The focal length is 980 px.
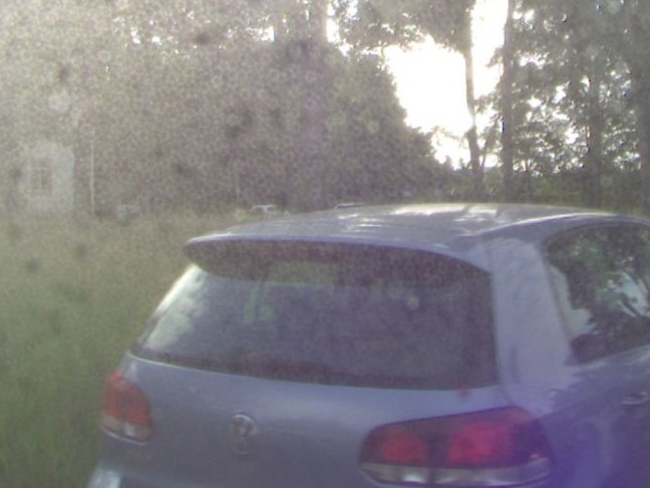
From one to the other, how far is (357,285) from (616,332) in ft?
3.21

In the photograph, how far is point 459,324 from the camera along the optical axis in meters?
3.03

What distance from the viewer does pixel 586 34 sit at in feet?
162

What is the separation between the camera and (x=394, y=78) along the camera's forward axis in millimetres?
22898

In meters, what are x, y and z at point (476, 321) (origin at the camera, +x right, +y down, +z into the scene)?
(0.44, 0.21, 2.79)

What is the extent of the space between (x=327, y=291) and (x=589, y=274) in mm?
909

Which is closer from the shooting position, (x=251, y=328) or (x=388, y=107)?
(x=251, y=328)

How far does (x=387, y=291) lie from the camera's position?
2952mm

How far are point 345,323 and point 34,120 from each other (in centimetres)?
2554

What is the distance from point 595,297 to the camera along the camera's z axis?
3.23m

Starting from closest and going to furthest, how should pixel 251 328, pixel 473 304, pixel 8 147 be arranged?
pixel 473 304
pixel 251 328
pixel 8 147

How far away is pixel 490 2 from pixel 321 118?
1438cm

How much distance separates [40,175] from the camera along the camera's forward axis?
6155 centimetres

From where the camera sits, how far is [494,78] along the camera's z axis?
52.6 meters

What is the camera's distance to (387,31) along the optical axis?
20.8 m

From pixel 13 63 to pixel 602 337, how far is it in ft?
85.2

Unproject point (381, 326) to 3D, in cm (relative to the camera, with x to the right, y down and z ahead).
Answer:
(18, 25, 309)

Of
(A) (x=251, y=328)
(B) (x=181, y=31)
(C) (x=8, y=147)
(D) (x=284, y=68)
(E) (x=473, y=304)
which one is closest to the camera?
(E) (x=473, y=304)

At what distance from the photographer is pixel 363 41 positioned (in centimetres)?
2246

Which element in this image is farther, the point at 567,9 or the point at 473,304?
the point at 567,9

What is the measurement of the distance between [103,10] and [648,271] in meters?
20.4

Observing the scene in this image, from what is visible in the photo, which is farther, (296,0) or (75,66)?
(75,66)

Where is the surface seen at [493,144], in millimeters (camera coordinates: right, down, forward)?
(8890, -5033, 51090)
